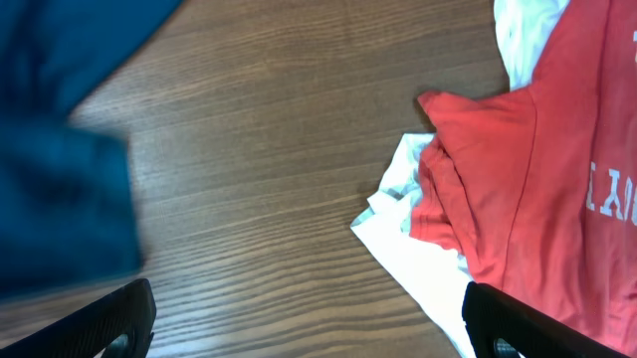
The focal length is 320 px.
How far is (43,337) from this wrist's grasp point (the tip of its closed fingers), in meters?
0.062

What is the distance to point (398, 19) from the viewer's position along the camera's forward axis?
0.272 meters

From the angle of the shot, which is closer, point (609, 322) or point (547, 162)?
point (547, 162)

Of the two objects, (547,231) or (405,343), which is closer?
(547,231)

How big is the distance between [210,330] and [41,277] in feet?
0.547

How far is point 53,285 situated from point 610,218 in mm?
506

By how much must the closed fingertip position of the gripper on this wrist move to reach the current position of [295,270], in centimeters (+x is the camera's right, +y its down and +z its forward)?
(-1.9, 5.2, 20.7)

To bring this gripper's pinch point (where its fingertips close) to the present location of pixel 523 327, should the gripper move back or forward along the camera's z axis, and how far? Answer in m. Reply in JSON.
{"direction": "back", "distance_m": 0.025}

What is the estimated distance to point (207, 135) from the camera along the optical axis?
28.5cm

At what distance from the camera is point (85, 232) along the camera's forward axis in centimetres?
29.6

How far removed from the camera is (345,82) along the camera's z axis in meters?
0.279

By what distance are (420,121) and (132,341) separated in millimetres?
261

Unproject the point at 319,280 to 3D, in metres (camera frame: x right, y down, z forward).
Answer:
(0.004, 0.097, 0.303)

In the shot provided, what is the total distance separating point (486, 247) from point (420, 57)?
0.176 meters

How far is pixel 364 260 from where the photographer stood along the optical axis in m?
0.301

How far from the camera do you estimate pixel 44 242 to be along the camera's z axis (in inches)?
11.70

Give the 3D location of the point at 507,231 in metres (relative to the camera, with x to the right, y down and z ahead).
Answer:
(0.171, 0.047, 0.286)

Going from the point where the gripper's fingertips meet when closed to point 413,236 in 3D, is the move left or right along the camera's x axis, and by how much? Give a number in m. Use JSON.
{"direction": "right", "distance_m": 0.086}

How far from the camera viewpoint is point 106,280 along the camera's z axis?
0.993 feet

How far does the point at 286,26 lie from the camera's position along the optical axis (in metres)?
0.273

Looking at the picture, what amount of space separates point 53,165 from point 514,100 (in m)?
0.405

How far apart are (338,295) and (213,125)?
0.194 m

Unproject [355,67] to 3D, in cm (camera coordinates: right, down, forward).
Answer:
(3.5, -9.6, 27.7)

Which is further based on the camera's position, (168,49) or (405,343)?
(405,343)

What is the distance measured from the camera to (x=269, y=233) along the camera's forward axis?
297 millimetres
